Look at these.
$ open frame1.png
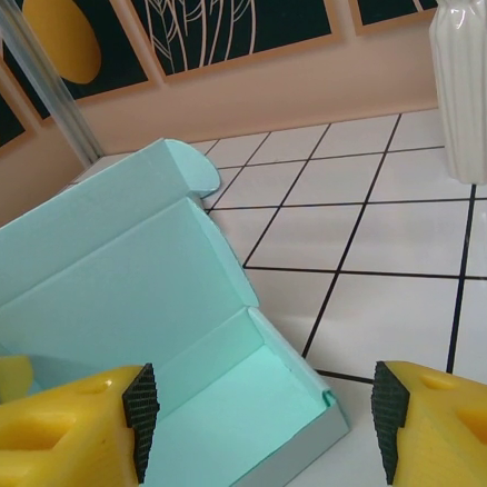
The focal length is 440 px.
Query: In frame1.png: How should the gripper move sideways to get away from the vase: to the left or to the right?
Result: left
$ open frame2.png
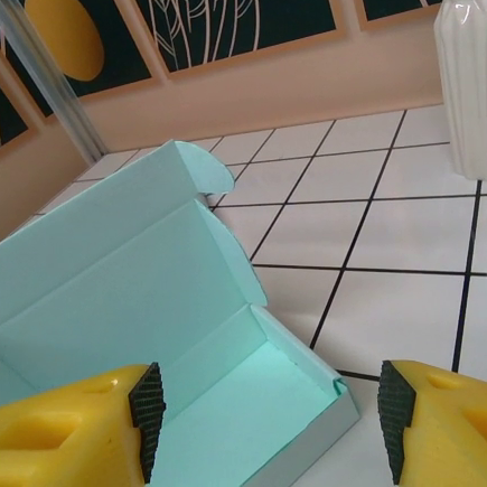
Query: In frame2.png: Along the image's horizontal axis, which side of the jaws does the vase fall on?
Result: right
